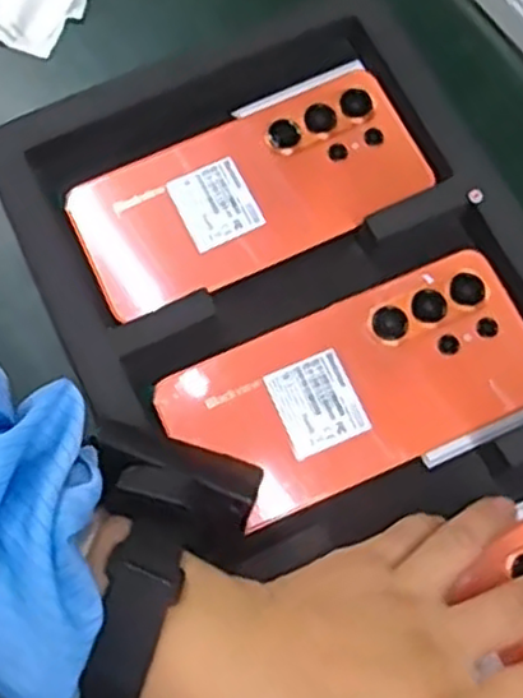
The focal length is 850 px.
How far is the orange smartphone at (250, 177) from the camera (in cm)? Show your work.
Edge pixels: (89, 266), (403, 124)
Real size across the line of sight ~ 16.8 cm
Size in pixels = sqrt((403 - 89)**2 + (266 - 124)**2) = 345 px
Distance = focal length * real size / size in pixels = 850 * 16.8 / 345 = 41.4 cm
